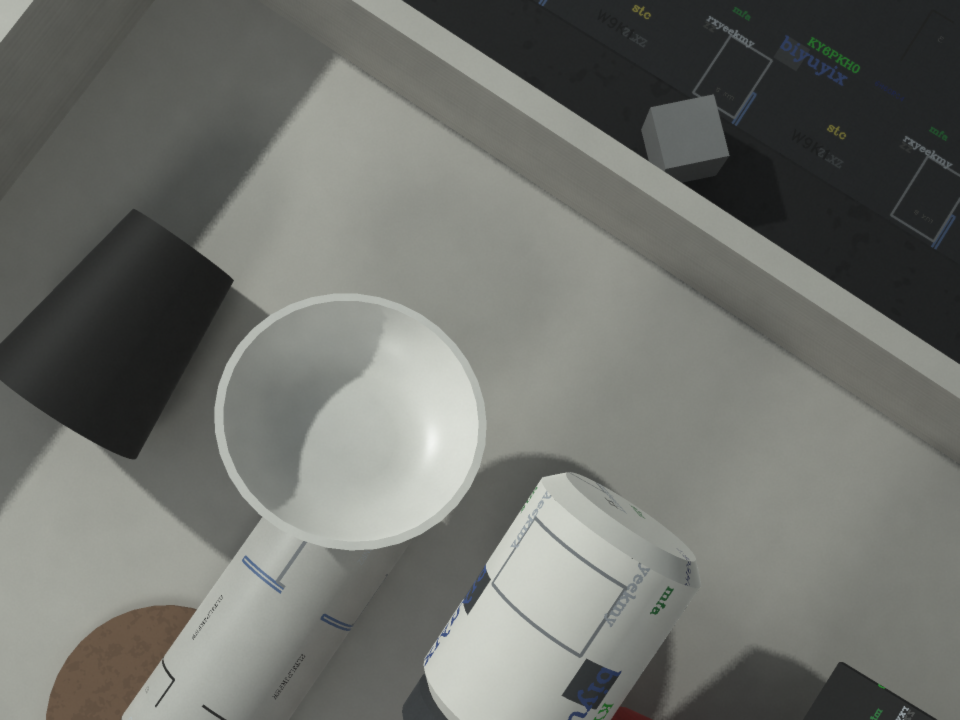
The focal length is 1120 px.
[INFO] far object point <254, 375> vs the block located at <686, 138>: block located at <686, 138>
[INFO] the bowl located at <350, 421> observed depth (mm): 418
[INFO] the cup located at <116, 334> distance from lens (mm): 418
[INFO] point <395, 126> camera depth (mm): 494
